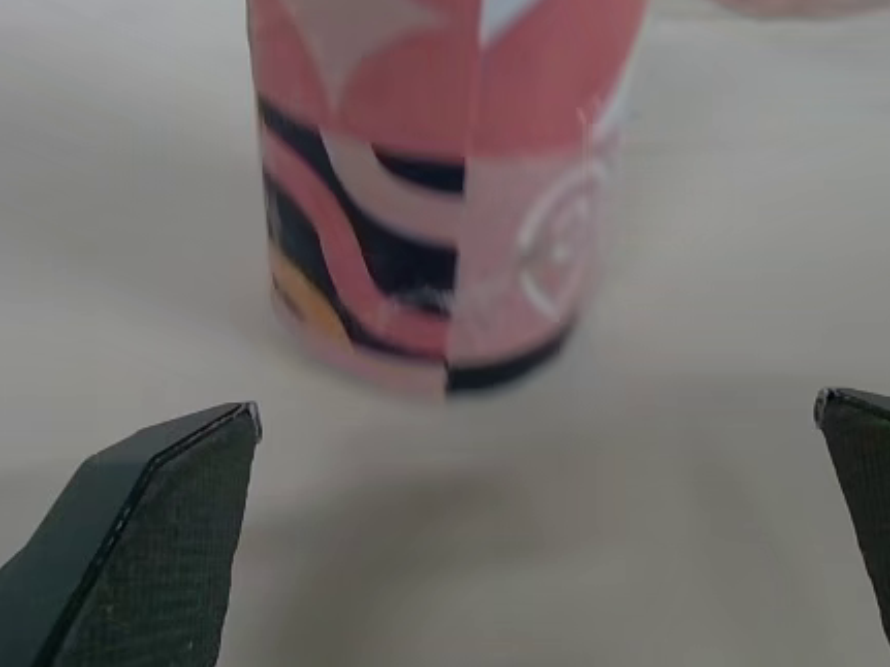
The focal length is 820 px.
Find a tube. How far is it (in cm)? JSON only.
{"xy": [442, 108], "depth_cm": 11.8}
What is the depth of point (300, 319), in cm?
15.2
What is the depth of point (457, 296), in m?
0.139
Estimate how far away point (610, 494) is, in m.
0.131
